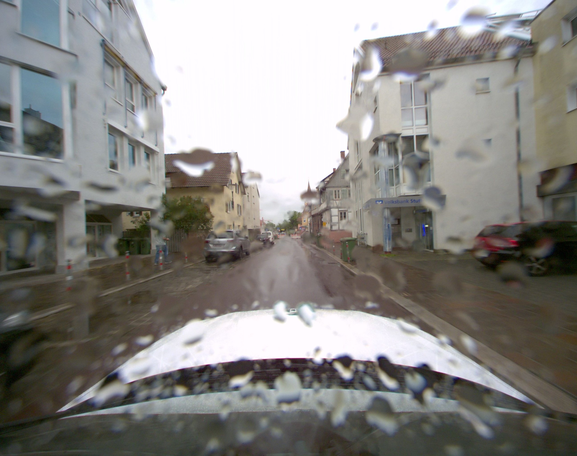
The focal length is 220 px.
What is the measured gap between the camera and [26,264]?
9.04 m

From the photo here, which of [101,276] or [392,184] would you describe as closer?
[101,276]

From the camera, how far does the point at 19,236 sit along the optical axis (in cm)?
894

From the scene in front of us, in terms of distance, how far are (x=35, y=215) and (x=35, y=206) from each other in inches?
17.9

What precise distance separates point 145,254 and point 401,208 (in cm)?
1624

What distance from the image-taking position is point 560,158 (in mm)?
9168

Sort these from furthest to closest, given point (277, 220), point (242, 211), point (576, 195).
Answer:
point (277, 220) → point (242, 211) → point (576, 195)

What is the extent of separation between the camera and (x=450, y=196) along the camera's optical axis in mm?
10640

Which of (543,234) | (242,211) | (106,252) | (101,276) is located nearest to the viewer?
(543,234)

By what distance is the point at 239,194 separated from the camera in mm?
29909

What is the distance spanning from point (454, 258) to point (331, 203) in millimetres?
17493

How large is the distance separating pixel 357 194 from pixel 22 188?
60.6ft

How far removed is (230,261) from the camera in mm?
10744

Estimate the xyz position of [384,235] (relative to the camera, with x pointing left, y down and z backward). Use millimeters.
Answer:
(-5496, 509, -12935)

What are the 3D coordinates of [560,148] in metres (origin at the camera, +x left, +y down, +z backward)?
(-11.39, -3.29, -9.18)

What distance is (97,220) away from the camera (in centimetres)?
1215

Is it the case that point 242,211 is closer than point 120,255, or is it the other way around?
point 120,255

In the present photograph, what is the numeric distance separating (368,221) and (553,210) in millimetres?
8261

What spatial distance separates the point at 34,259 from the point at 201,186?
13.9 metres

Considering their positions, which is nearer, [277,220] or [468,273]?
[468,273]

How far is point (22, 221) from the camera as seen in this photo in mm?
8660

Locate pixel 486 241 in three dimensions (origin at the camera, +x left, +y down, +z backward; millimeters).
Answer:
(-6006, 448, -6681)

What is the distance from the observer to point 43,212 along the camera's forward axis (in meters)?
9.91
